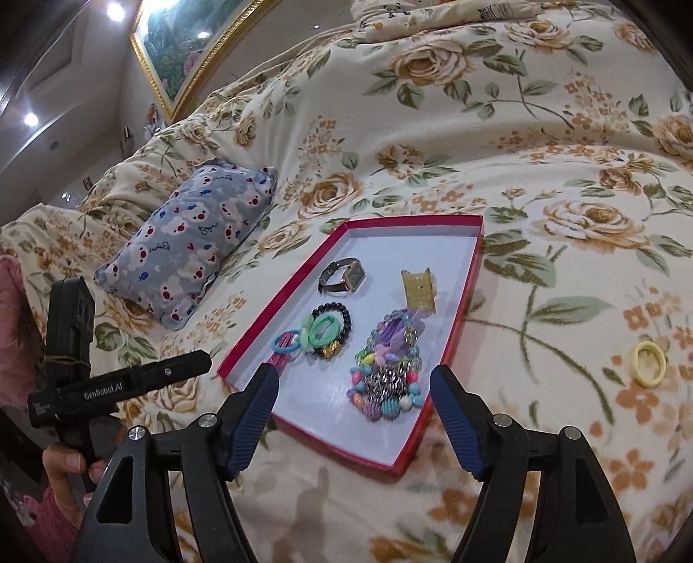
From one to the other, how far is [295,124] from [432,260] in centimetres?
56.8

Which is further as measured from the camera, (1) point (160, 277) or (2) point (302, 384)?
(1) point (160, 277)

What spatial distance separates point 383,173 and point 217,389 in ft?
1.70

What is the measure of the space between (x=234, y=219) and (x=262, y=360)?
21.38 inches

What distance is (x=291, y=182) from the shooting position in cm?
67.5

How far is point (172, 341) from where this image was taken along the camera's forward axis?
0.49 m

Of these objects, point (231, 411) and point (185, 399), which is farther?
point (185, 399)

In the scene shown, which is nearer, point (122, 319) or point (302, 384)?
point (302, 384)

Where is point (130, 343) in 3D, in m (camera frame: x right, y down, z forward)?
(-0.529, 0.111, 0.466)

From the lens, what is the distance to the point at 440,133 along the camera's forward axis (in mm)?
439

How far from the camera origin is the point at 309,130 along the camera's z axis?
0.58 metres

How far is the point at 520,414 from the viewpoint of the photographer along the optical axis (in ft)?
0.44

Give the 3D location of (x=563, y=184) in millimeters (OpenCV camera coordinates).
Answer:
(319, -169, 280)

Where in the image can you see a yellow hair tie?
[649,358]

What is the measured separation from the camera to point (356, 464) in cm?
15.7

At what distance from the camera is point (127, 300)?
0.53 m

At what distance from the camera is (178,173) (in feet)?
2.32

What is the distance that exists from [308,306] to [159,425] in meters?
0.30
